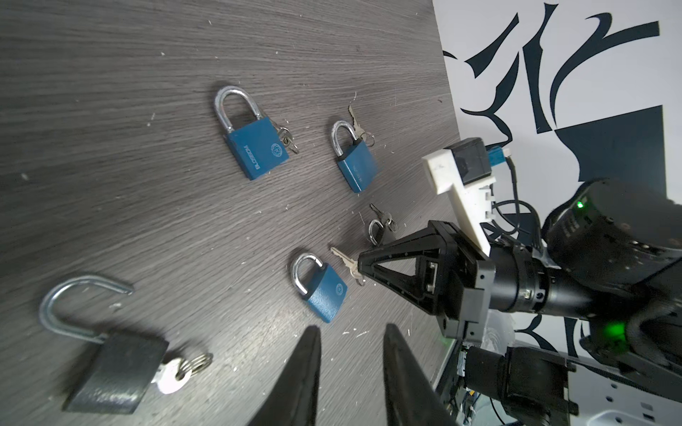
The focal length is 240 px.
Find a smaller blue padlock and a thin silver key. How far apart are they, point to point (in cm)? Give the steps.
Smaller blue padlock: at (325, 290), depth ≈ 21.4 cm
Thin silver key: at (349, 261), depth ≈ 25.6 cm
Difference across the image ≈ 2.6 cm
Depth difference = 25.6 - 21.4 = 4.2 cm
Distance = sqrt(difference across the image^2 + depth difference^2) = sqrt(2.6^2 + 4.2^2) = 4.9 cm
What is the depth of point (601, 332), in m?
0.193
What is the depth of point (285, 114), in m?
0.216
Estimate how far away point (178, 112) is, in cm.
15.7
